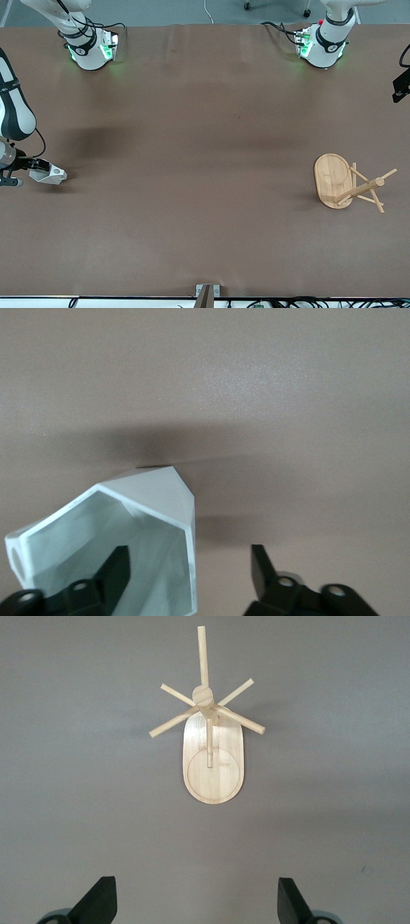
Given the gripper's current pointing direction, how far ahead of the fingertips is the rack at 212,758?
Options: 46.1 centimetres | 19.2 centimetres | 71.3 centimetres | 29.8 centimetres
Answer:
29.8 centimetres
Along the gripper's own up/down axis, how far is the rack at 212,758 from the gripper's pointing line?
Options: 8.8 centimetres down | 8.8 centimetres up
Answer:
8.8 centimetres up
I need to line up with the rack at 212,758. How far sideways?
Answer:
0.7 centimetres right
